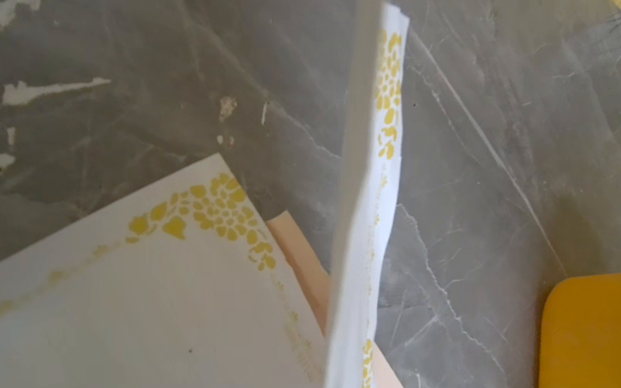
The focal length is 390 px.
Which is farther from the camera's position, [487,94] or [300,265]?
[487,94]

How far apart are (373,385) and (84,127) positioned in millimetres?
146

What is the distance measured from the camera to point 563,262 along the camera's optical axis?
0.297 metres

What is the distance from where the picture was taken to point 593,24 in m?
0.412

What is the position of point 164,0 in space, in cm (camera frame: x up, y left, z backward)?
(6.4, 5.3, -14.9)

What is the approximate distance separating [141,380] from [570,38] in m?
0.428

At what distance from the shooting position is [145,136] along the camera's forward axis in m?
0.135

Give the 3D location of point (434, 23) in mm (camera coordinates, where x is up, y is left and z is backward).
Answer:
(95, -75, -247)

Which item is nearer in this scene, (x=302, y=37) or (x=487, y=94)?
(x=302, y=37)

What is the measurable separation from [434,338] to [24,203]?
7.30 inches

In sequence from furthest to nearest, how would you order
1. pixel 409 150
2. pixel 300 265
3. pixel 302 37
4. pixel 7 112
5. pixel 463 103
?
pixel 463 103
pixel 409 150
pixel 302 37
pixel 300 265
pixel 7 112

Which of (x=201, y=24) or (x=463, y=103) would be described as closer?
(x=201, y=24)

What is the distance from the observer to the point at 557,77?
341mm

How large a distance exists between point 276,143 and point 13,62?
8.8 cm

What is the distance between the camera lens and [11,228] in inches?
4.31

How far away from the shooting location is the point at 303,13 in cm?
18.7

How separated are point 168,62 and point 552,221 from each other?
28.7 cm

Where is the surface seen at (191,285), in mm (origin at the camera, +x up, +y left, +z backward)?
(-28, 39, -125)

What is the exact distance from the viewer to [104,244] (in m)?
0.116

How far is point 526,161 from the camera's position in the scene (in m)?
0.288

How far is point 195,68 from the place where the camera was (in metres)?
0.151

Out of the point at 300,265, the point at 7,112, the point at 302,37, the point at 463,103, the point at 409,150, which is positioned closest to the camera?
the point at 7,112

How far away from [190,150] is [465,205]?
0.165m
